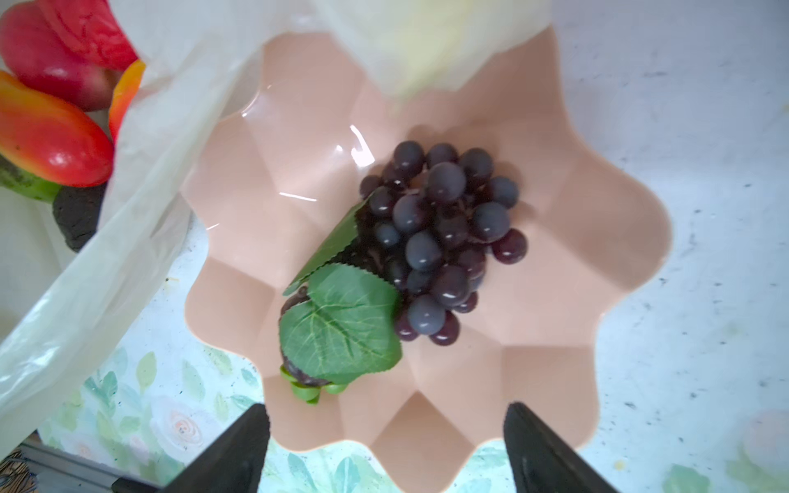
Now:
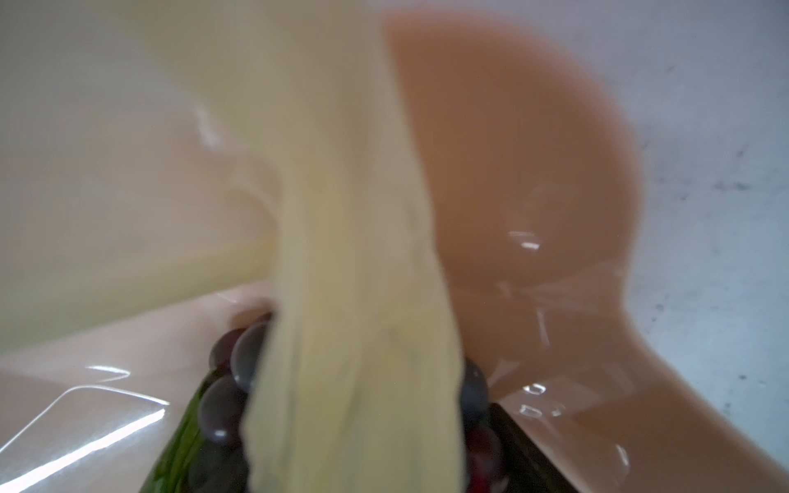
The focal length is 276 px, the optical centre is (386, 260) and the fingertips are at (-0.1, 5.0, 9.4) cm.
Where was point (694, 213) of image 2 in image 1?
[631, 95]
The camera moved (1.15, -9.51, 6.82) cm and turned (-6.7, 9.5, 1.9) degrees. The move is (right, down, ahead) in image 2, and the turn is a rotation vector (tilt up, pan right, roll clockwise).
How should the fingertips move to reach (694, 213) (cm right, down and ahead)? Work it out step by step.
Match in image 1: (631, 95)
Lens distortion: small, but non-square pixels can throw off triangulation
Estimated depth ~ 8.6 cm
Right of the camera = (x - centre x) * depth / focal length = (694 - 386) * 8.6 / 276 = 9.6 cm
Down from the camera = (y - centre y) * depth / focal length = (213 - 260) * 8.6 / 276 = -1.5 cm
From the fingertips = (right, down, depth) - fingertips = (9.6, -1.5, 8.6) - (-0.1, 5.0, 9.4) = (9.7, -6.5, -0.8) cm
If I closed now, would that point be between the fingertips? no
